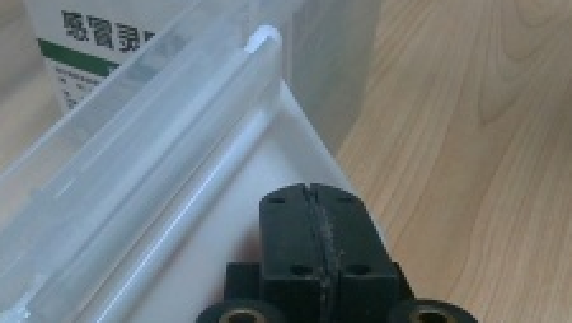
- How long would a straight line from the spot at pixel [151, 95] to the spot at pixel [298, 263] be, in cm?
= 3.2
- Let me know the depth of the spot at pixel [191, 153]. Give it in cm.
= 8.7
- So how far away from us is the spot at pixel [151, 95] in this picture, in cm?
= 8.0
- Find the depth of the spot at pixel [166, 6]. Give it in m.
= 0.147
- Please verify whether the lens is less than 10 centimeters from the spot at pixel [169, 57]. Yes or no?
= Yes
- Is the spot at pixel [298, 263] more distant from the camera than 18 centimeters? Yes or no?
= No
